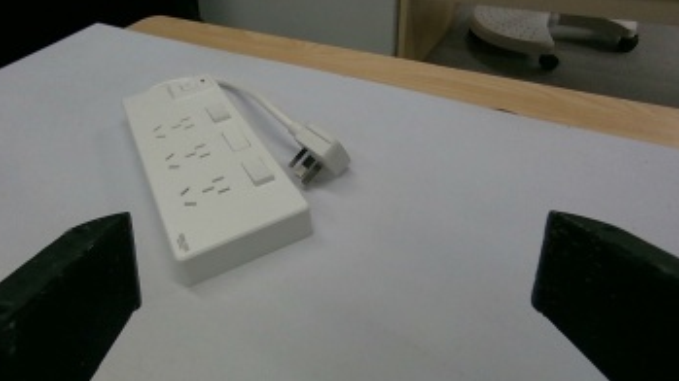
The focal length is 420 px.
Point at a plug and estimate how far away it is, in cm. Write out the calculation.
Location: (321, 154)
Edge pixels: (298, 154), (347, 154)
Span in pixels = 347 − 298 = 49 px
Actual span ≈ 3.5 cm
Depth = focal length × actual span / span in pixels = 420 × 3.5 / 49 = 30.0 cm
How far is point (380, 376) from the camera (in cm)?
20.4
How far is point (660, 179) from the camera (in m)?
0.280
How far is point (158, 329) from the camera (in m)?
0.234
